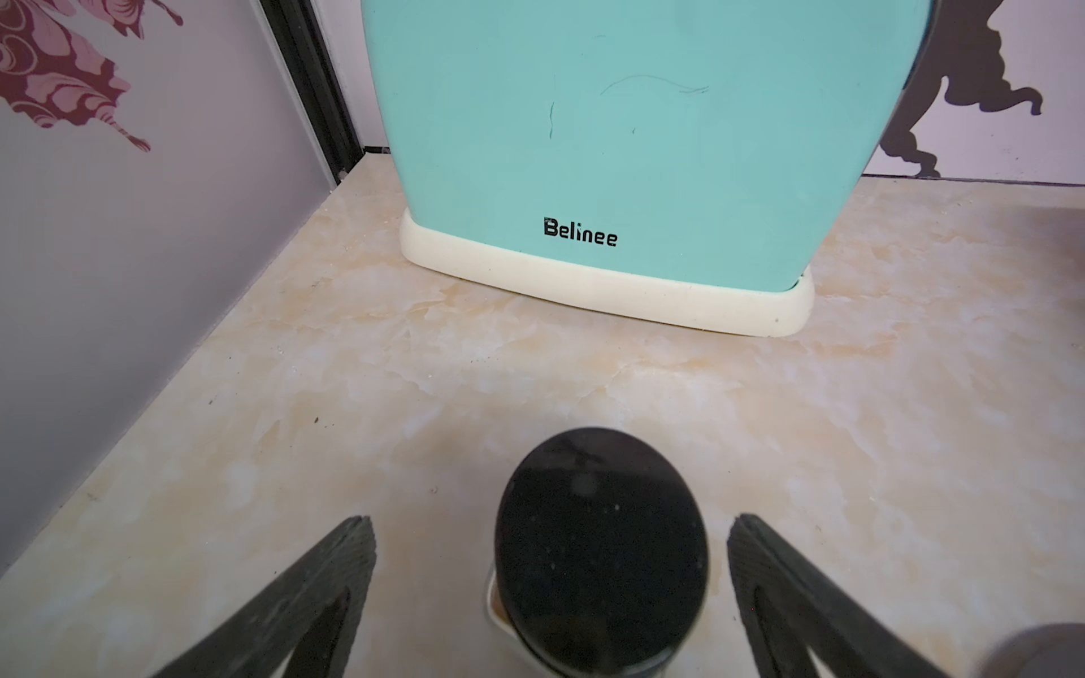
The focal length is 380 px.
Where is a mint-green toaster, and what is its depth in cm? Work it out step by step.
Position in the image: (616, 146)
Endpoints: (396, 168), (864, 168)
Span in the image = 864 - 396 = 468 px
Physical span ≈ 23.2 cm
Distance from the camera = focal length · physical span / span in the image = 380 · 23.2 / 468 = 18.8 cm
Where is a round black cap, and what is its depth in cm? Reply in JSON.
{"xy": [599, 546], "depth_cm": 7.3}
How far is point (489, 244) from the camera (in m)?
0.24
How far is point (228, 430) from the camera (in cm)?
19.9
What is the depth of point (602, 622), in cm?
6.6
